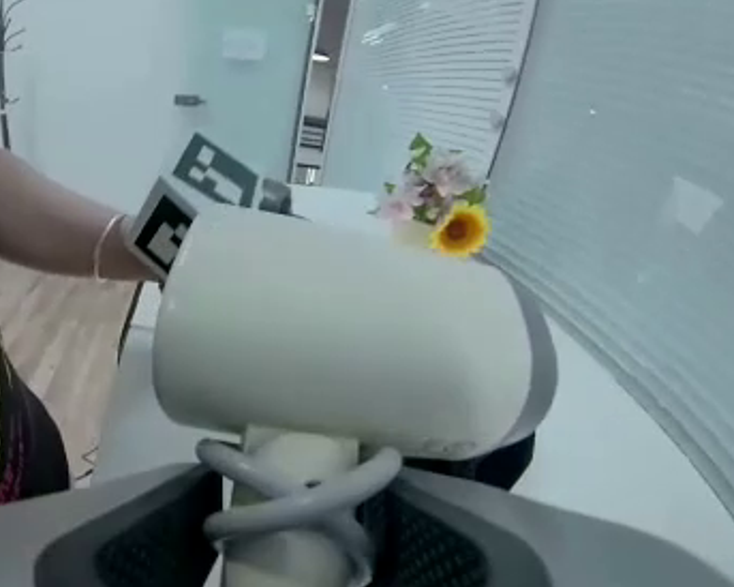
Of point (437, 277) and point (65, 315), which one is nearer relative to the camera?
point (437, 277)

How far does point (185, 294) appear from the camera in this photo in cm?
7.8

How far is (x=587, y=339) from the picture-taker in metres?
0.484

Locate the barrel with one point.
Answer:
[339, 337]

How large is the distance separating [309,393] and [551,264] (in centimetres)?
58.9

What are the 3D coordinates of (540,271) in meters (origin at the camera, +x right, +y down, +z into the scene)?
(0.319, -0.042, 0.578)

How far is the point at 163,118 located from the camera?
5.917ft

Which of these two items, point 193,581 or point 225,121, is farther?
point 225,121

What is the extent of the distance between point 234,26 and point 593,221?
2.399 meters

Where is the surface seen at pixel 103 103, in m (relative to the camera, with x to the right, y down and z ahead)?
(-1.730, -1.353, 1.565)

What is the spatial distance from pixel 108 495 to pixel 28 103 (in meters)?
2.907

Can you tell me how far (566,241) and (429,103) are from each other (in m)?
0.555

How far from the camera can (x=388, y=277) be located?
0.099 meters

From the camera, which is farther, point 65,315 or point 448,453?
point 65,315

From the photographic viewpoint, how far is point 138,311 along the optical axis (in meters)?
0.282

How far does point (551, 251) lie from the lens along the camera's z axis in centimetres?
55.6

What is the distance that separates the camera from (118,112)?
5.391ft

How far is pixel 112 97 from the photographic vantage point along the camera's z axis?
1.575 meters
